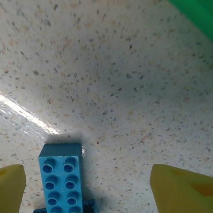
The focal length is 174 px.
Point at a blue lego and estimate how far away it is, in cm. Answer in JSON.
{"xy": [61, 177], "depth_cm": 14.0}
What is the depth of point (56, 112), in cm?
14.3
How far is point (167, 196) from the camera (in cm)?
7.6
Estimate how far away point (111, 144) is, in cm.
15.1
